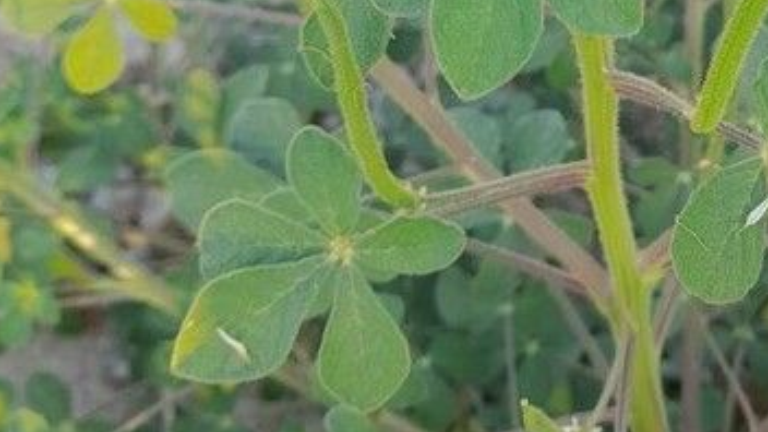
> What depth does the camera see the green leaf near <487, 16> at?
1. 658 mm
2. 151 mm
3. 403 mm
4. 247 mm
3
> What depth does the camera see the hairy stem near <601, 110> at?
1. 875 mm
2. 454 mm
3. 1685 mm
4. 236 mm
2
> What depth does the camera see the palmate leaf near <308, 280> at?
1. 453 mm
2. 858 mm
1
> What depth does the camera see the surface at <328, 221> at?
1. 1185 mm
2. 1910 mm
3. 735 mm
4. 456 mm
4
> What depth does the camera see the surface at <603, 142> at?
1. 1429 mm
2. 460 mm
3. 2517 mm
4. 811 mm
2
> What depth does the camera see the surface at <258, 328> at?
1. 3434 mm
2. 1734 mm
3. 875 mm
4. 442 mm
4
